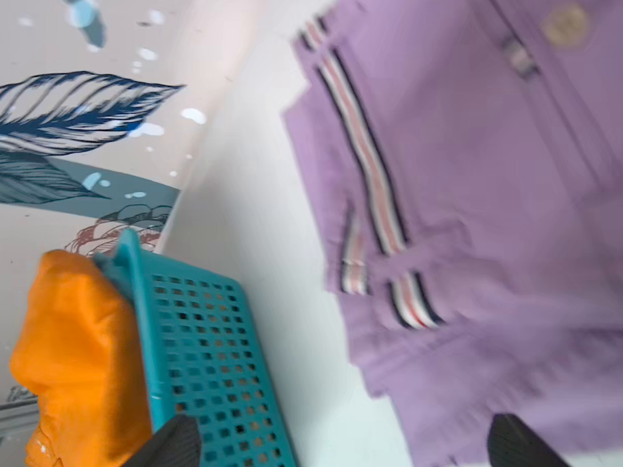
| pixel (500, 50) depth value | 6 inches. |
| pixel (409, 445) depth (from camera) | 7 inches. |
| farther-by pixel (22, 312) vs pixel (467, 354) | 17 inches. |
